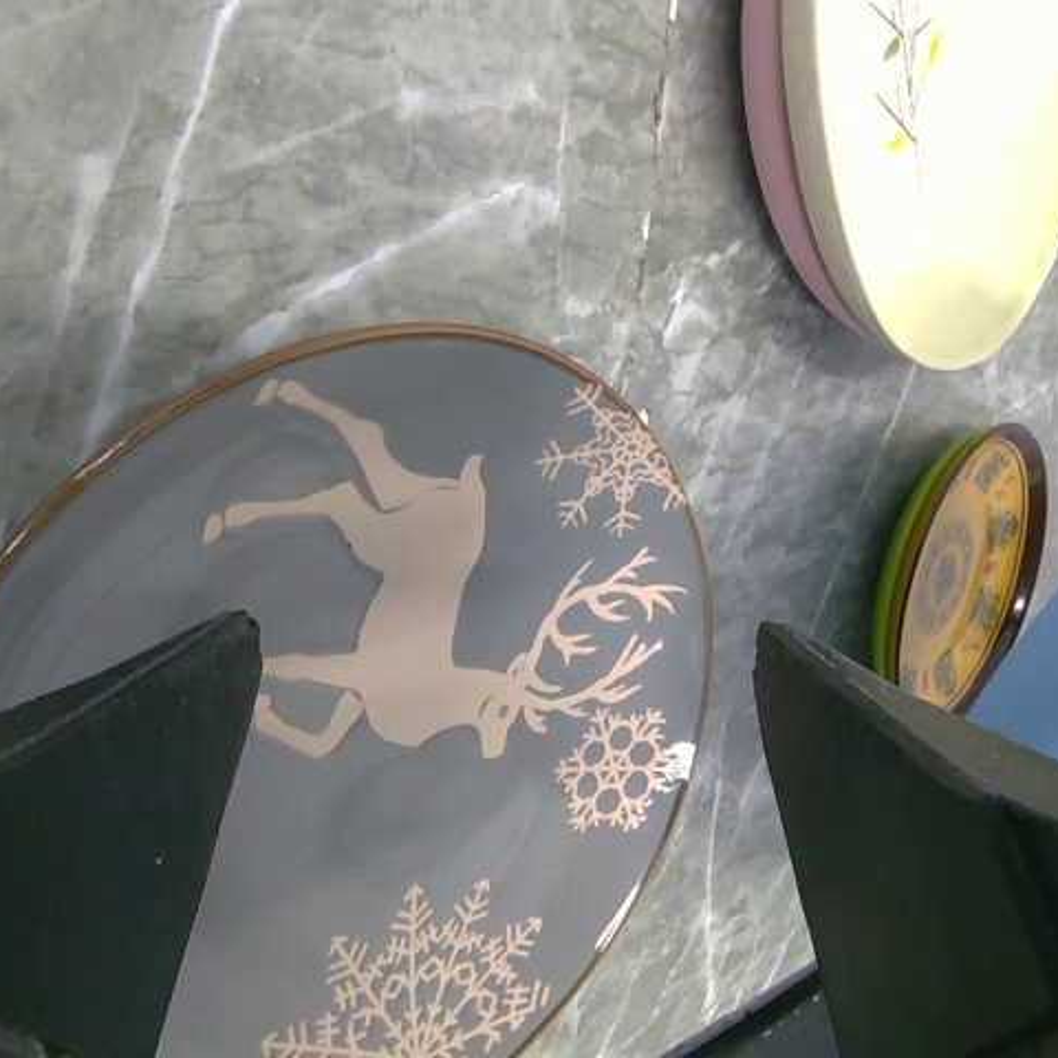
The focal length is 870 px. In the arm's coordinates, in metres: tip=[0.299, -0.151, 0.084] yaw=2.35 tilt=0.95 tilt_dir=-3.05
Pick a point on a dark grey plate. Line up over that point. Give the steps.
Dark grey plate: at (450, 530)
Where the gripper would land: (334, 571)
Offset right in the picture ≈ 0.031 m
Offset up in the picture ≈ 0.006 m
Picture right, in the arm's axes = (cos(yaw), sin(yaw)) = (cos(2.35), sin(2.35)) = (-0.703, 0.711)
Picture up, in the arm's axes = (-sin(yaw), cos(yaw)) = (-0.711, -0.703)
Move = offset right × picture right + offset up × picture up = 0.031 × (-0.703, 0.711) + 0.006 × (-0.711, -0.703) = (-0.026, 0.018) m
Goal = tip + move = (0.299, -0.151) + (-0.026, 0.018) = (0.273, -0.133) m
Distance to move = √((-0.026)² + 0.018²) = 0.032 m
Lined up before moving (within 0.02 m)? 0.032 ≥ 0.02, so no
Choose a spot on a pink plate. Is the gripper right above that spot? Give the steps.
Pink plate: at (765, 98)
Where the gripper would land: (334, 571)
Offset right in the picture ≈ 0.122 m
Offset up in the picture ≈ 0.118 m
Picture right, in the arm's axes = (cos(yaw), sin(yaw)) = (cos(2.35), sin(2.35)) = (-0.703, 0.711)
Picture up, in the arm's axes = (-sin(yaw), cos(yaw)) = (-0.711, -0.703)
Move = offset right × picture right + offset up × picture up = 0.122 × (-0.703, 0.711) + 0.118 × (-0.711, -0.703) = (-0.170, 0.004) m
Goal = tip + move = (0.299, -0.151) + (-0.170, 0.004) = (0.129, -0.147) m
Distance to move = √((-0.170)² + 0.004²) = 0.170 m
Lined up (within 0.02 m)? 0.170 ≥ 0.02, so no
